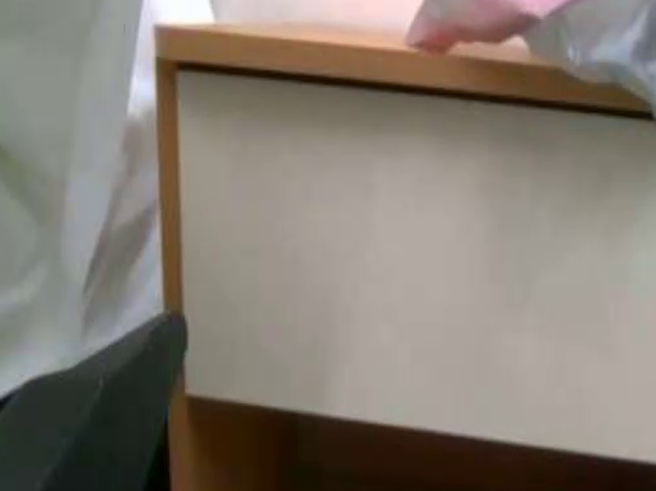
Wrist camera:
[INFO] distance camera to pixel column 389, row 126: 32 cm
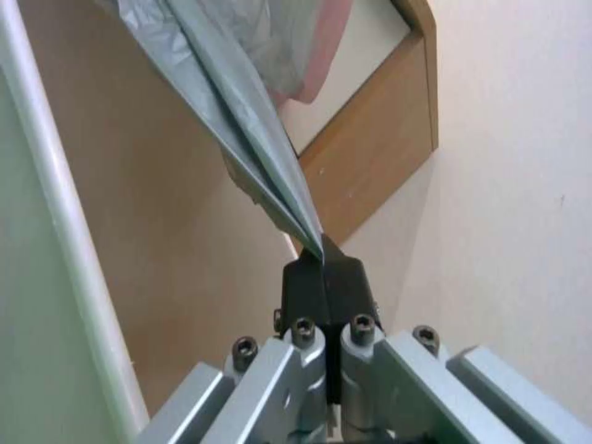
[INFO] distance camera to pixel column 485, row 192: 53 cm
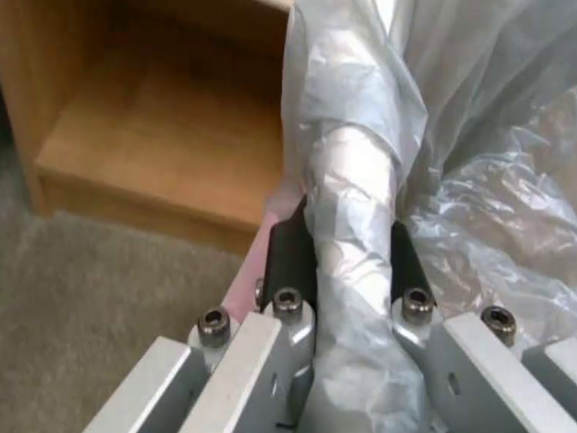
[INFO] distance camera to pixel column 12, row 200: 45 cm
